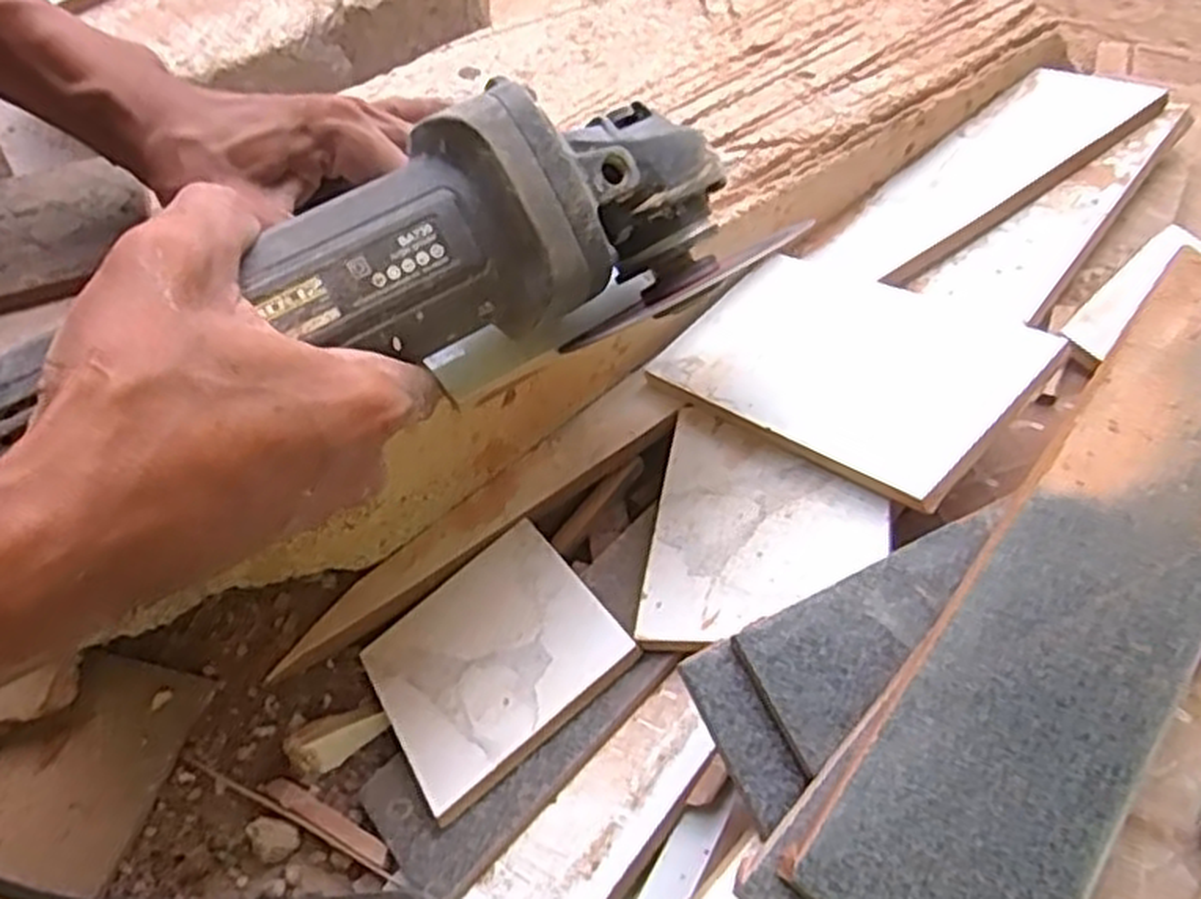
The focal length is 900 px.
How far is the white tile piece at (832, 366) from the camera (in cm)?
37.1
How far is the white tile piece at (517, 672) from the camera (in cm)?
35.4
